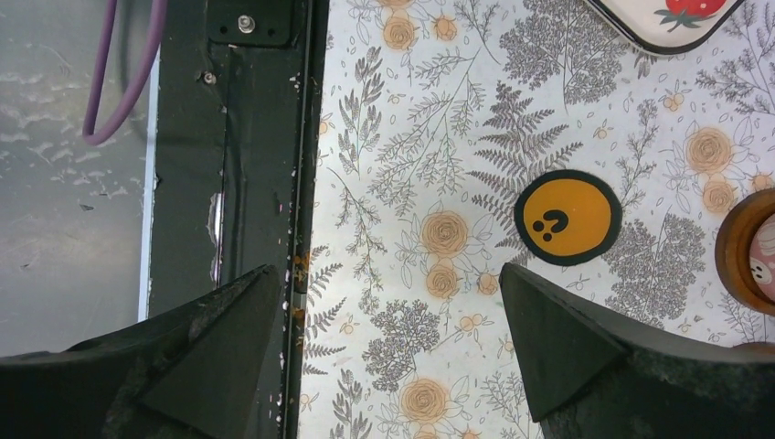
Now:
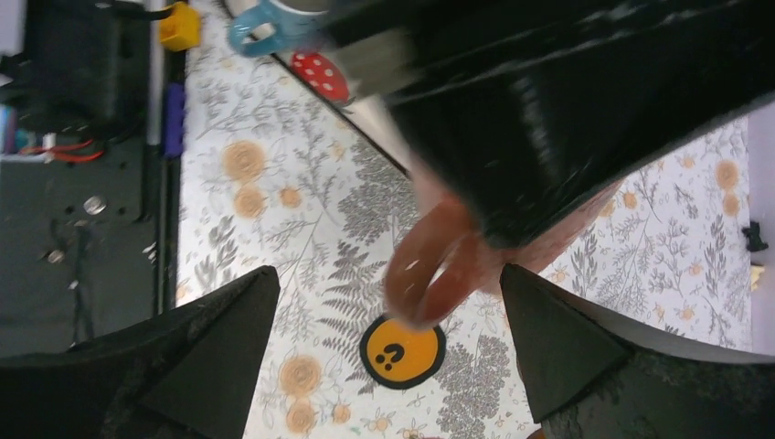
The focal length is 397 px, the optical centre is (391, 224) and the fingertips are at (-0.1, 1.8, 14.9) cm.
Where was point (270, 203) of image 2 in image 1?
[421, 34]
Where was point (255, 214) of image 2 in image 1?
[405, 46]
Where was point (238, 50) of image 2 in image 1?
out of view
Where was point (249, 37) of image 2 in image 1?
out of view
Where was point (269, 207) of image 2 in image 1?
[420, 38]
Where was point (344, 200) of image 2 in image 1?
[506, 34]
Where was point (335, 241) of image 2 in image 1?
[494, 82]
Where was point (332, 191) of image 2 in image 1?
[493, 23]
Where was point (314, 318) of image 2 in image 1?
[464, 170]
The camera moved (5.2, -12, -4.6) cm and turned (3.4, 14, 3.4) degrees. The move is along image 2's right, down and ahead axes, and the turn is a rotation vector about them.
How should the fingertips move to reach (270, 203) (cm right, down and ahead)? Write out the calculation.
Match in image 1: (421, 34)
Lens distortion: small
With the camera's turn undone = (421, 34) rotated by (-3.4, -14, -3.4) degrees = (313, 61)
Parallax in y = 61 - 203 = -142 px
Pixels from centre = 61 - 224 = -163 px
Depth = (focal length · move down - pixels from centre · move ahead) / parallax = (397 · (-12) - (-163) · (-4.6)) / (-142) = (-4764 - 749.8) / (-142) = -5513.8 / (-142) = 38.8 cm
Right of the camera = (x - centre x) · depth / focal length = (270 - 391) · 38.8 / 397 = -11.8 cm
Down from the camera = (y - centre y) · depth / focal length = (203 - 224) · 38.8 / 397 = -2.1 cm
From the fingertips = (right, down, depth) - fingertips = (-11.8, -2.1, 38.8) - (-0.1, 1.8, 14.9) = (-11.7, -3.9, 23.9) cm
Between the fingers? no
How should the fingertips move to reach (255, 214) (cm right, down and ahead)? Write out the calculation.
Match in image 1: (405, 46)
Lens distortion: small
With the camera's turn undone = (405, 46) rotated by (-3.4, -14, -3.4) degrees = (298, 72)
Parallax in y = 72 - 214 = -142 px
Pixels from centre = 72 - 224 = -152 px
Depth = (focal length · move down - pixels from centre · move ahead) / parallax = (397 · (-12) - (-152) · (-4.6)) / (-142) = (-4764 - 699.2) / (-142) = -5463.2 / (-142) = 38.5 cm
Right of the camera = (x - centre x) · depth / focal length = (255 - 391) · 38.5 / 397 = -13.2 cm
Down from the camera = (y - centre y) · depth / focal length = (214 - 224) · 38.5 / 397 = -1.0 cm
From the fingertips = (right, down, depth) - fingertips = (-13.2, -1.0, 38.5) - (-0.1, 1.8, 14.9) = (-13.1, -2.8, 23.6) cm
Between the fingers? no
